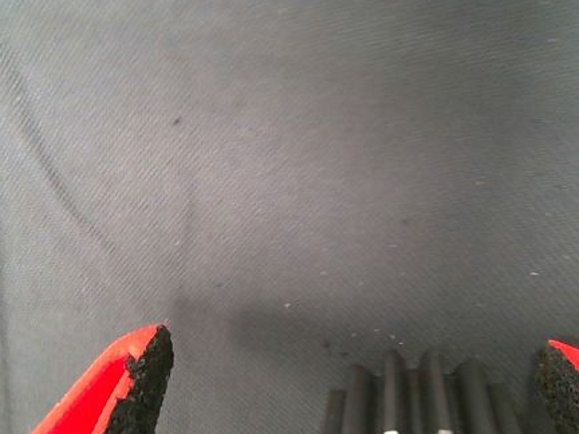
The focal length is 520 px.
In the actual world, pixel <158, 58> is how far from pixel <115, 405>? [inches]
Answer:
2.3 in.
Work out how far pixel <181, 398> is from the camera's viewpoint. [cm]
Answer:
11.5 cm.
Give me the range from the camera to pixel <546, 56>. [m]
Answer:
0.082 m.
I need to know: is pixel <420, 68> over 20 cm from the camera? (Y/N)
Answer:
N.
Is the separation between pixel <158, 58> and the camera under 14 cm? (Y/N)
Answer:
Y.
